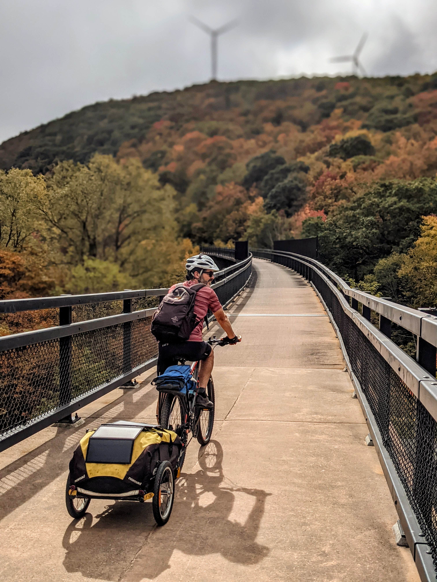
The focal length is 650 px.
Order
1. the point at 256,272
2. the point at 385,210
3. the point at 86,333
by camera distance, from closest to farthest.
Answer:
the point at 86,333 < the point at 256,272 < the point at 385,210

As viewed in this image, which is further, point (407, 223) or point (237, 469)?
point (407, 223)

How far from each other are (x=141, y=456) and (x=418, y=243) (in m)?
57.2

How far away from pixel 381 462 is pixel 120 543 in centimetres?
214

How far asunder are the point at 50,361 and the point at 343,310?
16.9 feet

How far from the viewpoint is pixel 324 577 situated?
3.49 meters

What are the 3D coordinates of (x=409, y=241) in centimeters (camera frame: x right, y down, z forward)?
(1783, -459, 6044)

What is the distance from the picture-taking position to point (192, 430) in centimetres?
527

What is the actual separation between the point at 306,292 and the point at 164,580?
2343cm

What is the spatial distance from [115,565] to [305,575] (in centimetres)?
106

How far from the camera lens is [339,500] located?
4570 millimetres

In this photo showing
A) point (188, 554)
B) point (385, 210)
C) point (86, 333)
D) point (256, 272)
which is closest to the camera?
point (188, 554)

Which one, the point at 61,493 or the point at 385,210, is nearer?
the point at 61,493

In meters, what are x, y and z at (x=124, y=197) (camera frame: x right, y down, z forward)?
(-10.18, -10.09, 69.94)

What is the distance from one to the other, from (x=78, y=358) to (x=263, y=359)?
4.00 metres

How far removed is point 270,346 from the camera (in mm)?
12086

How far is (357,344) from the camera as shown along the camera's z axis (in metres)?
7.98

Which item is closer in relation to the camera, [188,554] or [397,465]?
[188,554]

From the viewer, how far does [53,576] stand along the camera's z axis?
348 centimetres

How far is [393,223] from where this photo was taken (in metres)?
63.8

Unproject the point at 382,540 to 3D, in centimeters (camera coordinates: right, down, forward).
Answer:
(100, 152, 394)

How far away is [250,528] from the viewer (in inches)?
161

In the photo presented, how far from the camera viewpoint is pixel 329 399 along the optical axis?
25.0ft
